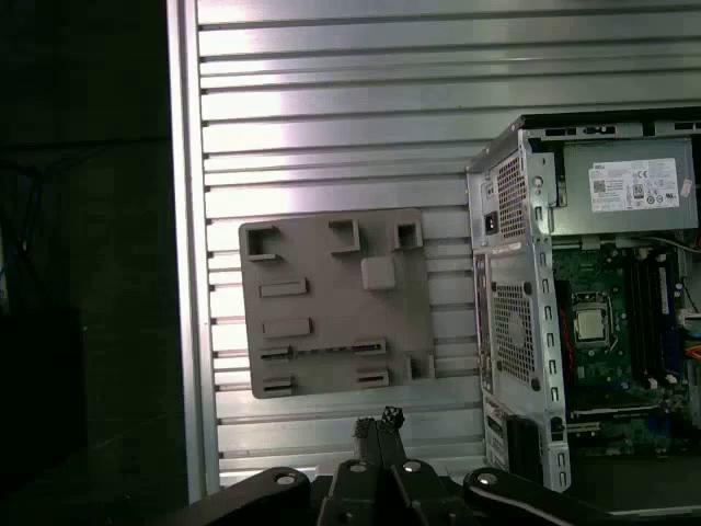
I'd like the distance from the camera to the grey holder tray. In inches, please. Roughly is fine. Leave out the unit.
13
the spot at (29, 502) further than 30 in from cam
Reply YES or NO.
YES.
